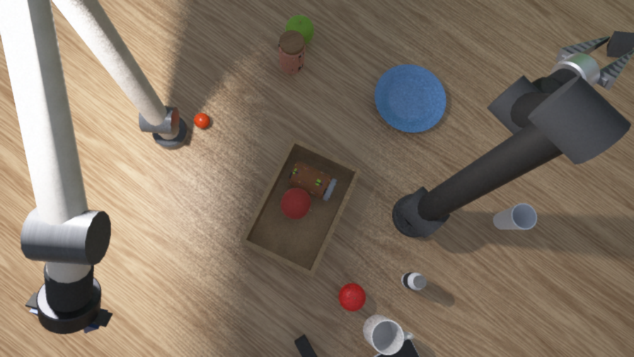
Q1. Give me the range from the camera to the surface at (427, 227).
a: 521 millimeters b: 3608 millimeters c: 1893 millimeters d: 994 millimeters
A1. d

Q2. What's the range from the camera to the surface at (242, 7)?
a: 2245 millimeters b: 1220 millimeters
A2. b

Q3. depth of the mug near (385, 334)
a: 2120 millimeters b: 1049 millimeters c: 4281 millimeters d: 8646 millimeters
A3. b

